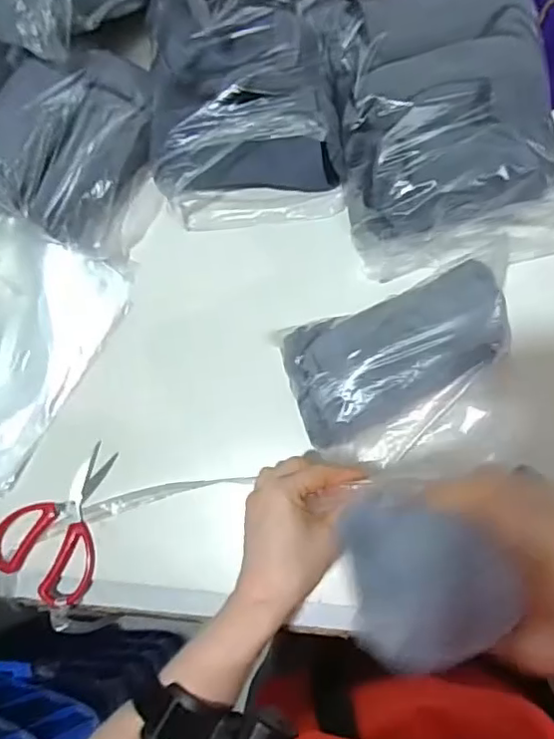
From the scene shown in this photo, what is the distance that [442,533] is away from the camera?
0.845 ft

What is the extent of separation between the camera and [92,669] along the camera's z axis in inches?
44.73

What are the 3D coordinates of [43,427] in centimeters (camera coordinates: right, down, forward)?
(-21.4, 5.5, 54.3)

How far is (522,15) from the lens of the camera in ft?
1.533

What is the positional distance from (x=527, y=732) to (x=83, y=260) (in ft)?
1.666

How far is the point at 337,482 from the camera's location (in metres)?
0.434

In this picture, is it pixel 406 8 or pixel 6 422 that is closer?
pixel 406 8

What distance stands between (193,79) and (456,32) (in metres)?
0.218

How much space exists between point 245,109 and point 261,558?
35.3cm

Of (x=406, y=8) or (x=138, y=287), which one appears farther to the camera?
(x=138, y=287)

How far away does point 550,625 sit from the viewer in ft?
0.875

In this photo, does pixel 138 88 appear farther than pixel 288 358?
Yes

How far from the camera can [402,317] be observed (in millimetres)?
444

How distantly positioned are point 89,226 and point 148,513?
25.7cm

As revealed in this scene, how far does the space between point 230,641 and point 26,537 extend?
262mm

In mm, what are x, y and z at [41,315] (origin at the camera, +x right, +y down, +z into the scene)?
(-218, -49, 552)

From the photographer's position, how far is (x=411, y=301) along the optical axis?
1.474 feet

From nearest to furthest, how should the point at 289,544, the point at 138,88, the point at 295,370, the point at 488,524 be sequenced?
the point at 488,524 → the point at 289,544 → the point at 295,370 → the point at 138,88

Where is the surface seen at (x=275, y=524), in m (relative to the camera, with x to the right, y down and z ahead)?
(0.000, 0.107, 0.395)

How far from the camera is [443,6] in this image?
1.539 feet

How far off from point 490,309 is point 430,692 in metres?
0.278

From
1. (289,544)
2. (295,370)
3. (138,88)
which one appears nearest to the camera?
(289,544)

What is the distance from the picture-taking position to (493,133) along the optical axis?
453mm
